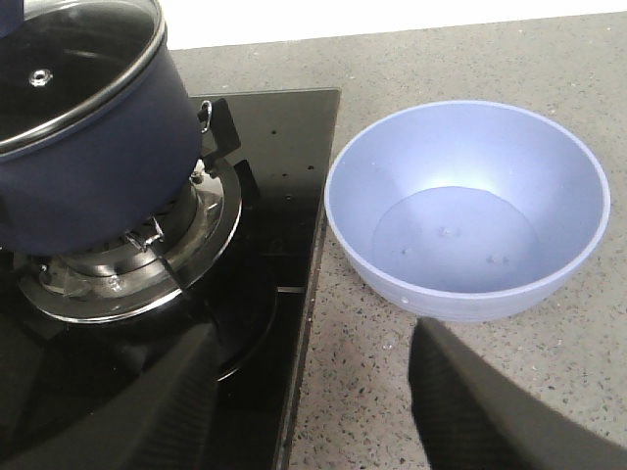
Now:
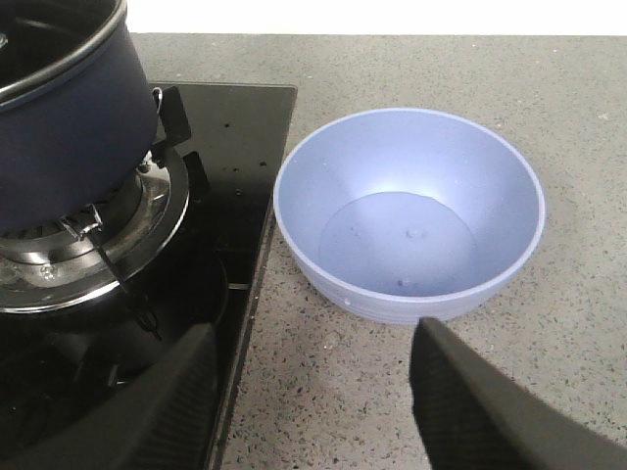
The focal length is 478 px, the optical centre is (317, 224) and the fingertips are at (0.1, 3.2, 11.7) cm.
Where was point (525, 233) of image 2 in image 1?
[589, 222]
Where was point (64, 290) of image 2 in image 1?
[130, 299]
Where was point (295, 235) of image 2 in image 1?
[348, 236]
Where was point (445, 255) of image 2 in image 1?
[504, 249]
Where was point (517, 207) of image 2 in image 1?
[579, 195]
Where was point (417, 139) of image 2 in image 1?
[467, 132]
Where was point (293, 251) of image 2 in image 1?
[346, 251]
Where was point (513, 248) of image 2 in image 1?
[577, 238]
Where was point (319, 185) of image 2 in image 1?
[369, 185]
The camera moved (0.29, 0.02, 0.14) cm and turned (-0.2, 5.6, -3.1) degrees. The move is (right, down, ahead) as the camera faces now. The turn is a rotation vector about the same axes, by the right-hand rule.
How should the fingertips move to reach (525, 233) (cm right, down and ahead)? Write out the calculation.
Same point in image 1: (589, 222)
Lens distortion: small
Corrected for the turn = (589, 222) rotated by (0.2, -5.6, 3.1) degrees = (530, 233)
Disparity in x = 530 − 525 = 5 px, too small to triangulate
Estimated depth ≈ 26.0 cm
Right of the camera = (x − centre x) × depth / focal length = (525 − 317) × 26.0 / 478 = 11.3 cm
Down from the camera = (y − centre y) × depth / focal length = (233 − 224) × 26.0 / 478 = 0.5 cm
From the fingertips = (right, down, depth) − fingertips = (11.3, 0.5, 26.0) − (0.1, 3.2, 11.7) = (11.2, -2.7, 14.3) cm
If I closed now, would that point be between the fingertips? no
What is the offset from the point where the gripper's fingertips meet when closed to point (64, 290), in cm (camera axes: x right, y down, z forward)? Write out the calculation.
Same point in image 1: (130, 299)
Lens distortion: small
Corrected for the turn = (130, 299) rotated by (0.2, -5.6, 3.1) degrees = (70, 289)
Disparity in x = 70 − 64 = 6 px, too small to triangulate
Estimated depth ≈ 31.2 cm
Right of the camera ≈ -16.3 cm
Down from the camera ≈ 4.2 cm
From the fingertips = (right, down, depth) − fingertips = (-16.3, 4.2, 31.2) − (0.1, 3.2, 11.7) = (-16.4, 1.0, 19.5) cm
If I closed now, would that point be between the fingertips? no
